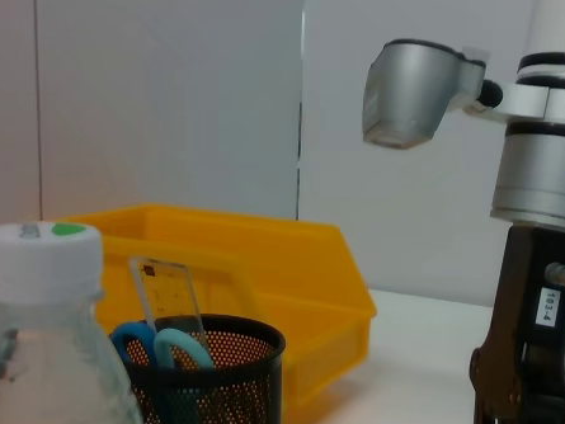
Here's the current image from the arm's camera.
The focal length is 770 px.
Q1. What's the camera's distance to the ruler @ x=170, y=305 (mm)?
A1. 322 mm or so.

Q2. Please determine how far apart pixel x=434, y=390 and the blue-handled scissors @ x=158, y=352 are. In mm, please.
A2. They're about 317 mm apart.

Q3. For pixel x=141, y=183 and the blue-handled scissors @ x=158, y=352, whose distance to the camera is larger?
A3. Pixel x=141, y=183 is farther.

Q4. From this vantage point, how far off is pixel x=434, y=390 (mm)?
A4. About 585 mm.

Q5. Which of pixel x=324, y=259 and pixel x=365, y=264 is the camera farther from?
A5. That's pixel x=365, y=264.

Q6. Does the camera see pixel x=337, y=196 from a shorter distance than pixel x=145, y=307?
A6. No

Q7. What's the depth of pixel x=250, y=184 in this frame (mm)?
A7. That's 826 mm.

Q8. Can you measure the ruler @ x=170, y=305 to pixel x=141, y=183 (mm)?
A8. I get 354 mm.

